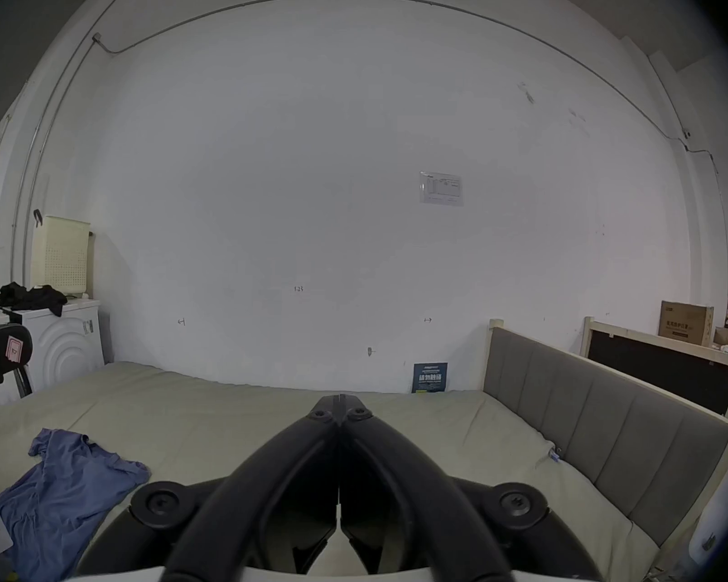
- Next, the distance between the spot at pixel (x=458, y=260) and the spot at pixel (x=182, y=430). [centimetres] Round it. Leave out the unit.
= 133
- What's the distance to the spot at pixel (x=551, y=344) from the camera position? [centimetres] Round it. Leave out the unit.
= 127
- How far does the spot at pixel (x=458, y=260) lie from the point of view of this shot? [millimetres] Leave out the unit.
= 1187
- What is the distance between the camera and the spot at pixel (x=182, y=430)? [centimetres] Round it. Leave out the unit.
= 62
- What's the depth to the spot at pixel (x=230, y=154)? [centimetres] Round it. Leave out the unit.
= 107
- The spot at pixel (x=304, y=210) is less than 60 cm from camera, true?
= no
